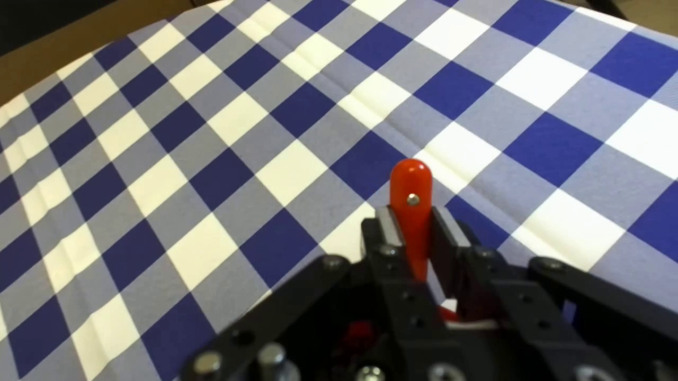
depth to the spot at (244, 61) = 0.38 meters
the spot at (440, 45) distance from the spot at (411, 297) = 0.27 meters
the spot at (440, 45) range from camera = 0.32 meters
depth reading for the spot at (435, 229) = 0.15 meters
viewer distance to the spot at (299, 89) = 0.34 meters
